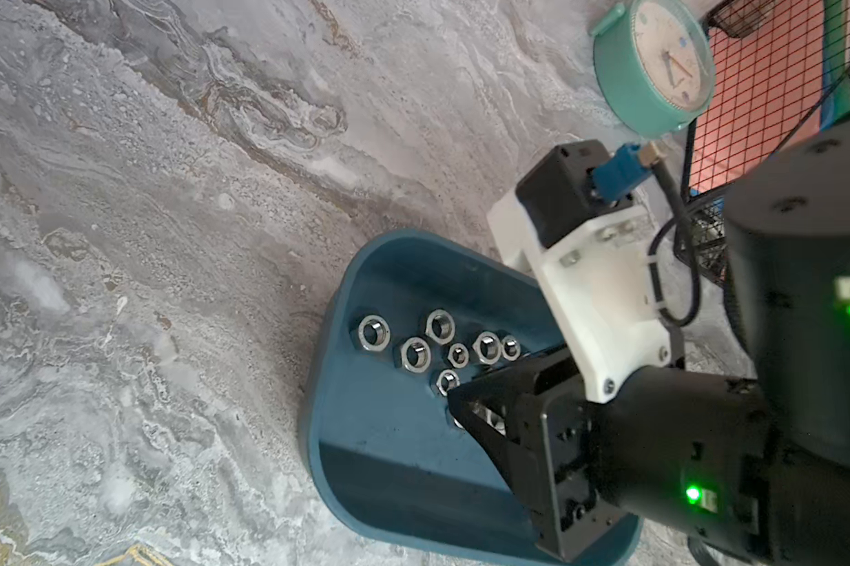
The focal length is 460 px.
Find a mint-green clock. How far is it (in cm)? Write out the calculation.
Position in the image: (654, 62)
Opposite edges: (615, 4), (690, 120)
Span in the image = √((690 − 615)² + (120 − 4)²) = 138 px
True span ≈ 12.4 cm
Depth = focal length × true span ÷ span in the image = 460 × 12.4 ÷ 138 = 41.3 cm
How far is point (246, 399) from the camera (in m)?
0.28
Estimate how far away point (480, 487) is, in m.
0.34
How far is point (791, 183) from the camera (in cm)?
11.1
